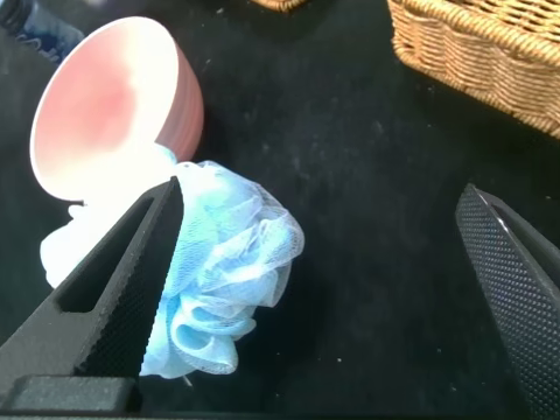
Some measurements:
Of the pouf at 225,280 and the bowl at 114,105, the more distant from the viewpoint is the bowl.
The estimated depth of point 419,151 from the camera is 9.6 in.
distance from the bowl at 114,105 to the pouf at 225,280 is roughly 9.1 in
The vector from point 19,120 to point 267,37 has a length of 13.4 in.
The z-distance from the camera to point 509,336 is 3.6 in.
